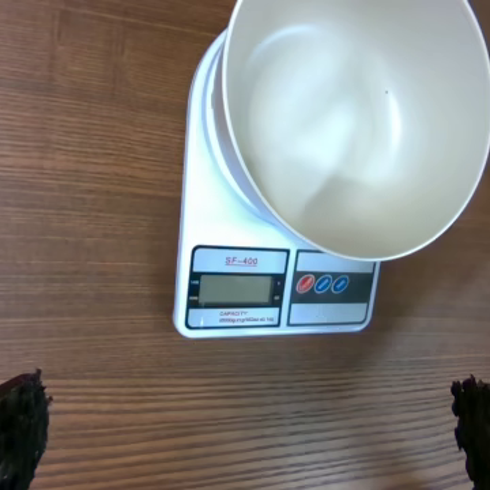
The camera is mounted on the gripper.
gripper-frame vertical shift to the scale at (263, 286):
Down by 8 cm.
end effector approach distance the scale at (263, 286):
18 cm.
